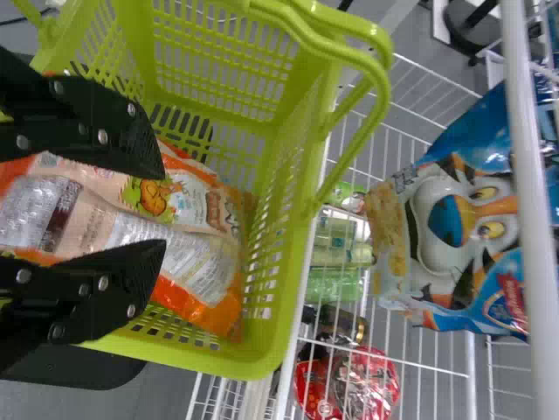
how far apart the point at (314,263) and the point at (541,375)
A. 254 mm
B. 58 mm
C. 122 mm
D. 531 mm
D.
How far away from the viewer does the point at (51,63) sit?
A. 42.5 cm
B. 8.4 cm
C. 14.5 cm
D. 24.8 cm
D.
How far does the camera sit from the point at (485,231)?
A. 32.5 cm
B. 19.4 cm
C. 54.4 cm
A.
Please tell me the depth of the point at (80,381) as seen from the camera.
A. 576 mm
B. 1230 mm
A.
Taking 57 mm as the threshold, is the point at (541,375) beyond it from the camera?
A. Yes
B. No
A.
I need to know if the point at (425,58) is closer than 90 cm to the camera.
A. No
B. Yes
A.
